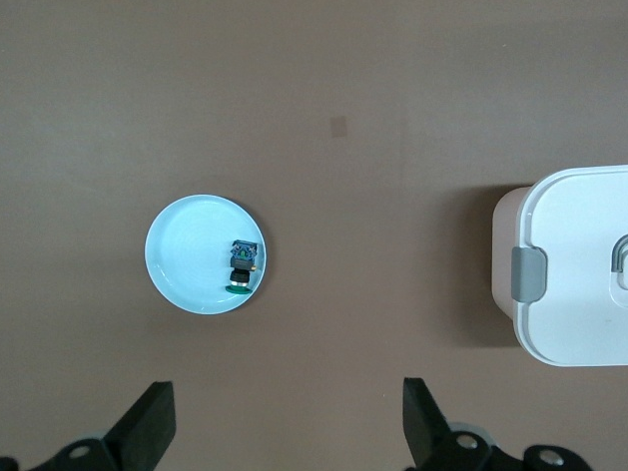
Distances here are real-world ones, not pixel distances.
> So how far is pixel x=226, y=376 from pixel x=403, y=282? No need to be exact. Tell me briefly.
Close to 13 inches.
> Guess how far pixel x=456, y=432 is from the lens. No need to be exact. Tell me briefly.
The camera is 4 inches from pixel x=456, y=432.
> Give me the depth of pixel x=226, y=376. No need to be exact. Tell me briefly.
25 inches or so.
